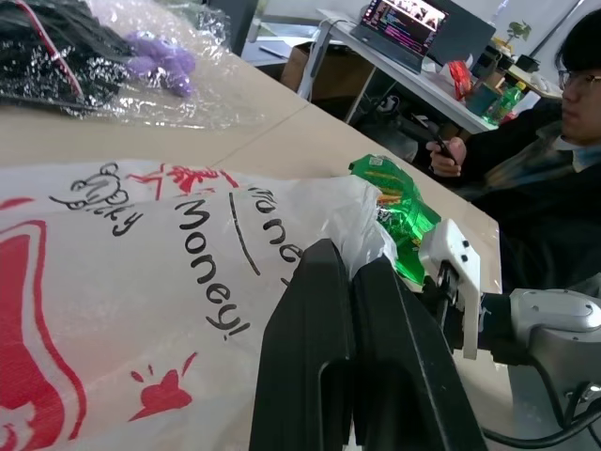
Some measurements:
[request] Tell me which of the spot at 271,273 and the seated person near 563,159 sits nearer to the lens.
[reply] the spot at 271,273
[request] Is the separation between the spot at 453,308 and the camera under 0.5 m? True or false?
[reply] true
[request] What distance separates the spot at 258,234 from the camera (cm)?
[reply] 11.4 cm
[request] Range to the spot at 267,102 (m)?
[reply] 0.571 m
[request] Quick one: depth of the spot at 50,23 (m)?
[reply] 0.349 m
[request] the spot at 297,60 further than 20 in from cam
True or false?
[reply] true
